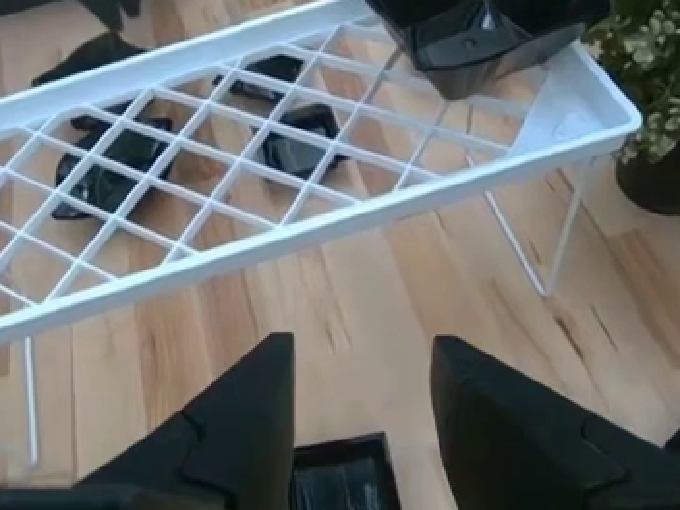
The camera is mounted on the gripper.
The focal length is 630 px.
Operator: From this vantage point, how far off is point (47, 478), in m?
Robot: 0.358 metres
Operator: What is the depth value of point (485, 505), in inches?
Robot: 3.3 inches
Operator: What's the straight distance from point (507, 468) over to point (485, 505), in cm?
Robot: 1.0 centimetres
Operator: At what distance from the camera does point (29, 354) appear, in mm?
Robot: 400 millimetres
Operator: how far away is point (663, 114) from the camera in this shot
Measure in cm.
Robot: 29.7 centimetres
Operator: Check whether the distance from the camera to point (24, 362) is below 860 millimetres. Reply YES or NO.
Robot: YES
